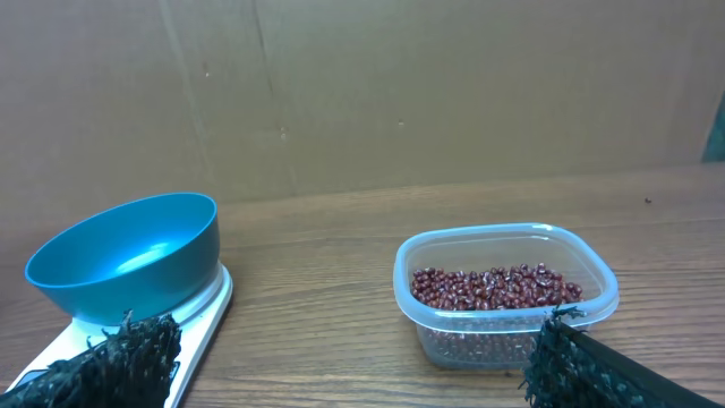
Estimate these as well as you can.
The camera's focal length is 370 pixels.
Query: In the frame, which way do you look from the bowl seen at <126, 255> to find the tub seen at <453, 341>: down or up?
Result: down
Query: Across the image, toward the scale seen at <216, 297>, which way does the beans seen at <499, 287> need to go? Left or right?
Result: left
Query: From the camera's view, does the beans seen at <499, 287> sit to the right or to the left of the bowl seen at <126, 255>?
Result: right
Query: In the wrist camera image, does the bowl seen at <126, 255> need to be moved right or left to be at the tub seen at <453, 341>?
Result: right
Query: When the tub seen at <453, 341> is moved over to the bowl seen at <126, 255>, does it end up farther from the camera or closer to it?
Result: farther
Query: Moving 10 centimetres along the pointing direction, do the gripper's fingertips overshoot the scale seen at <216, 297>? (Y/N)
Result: N
